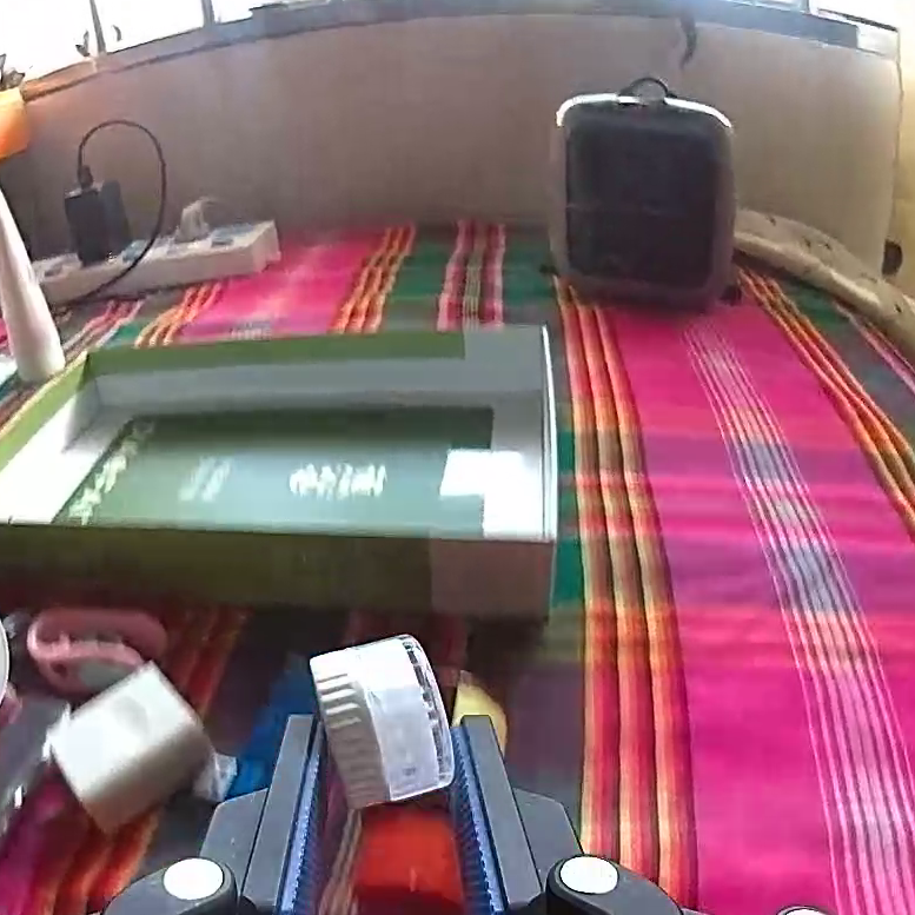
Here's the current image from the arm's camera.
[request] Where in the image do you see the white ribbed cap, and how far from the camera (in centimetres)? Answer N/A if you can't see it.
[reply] column 386, row 721, 11cm
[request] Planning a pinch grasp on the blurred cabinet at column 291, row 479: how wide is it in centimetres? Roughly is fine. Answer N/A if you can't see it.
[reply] N/A
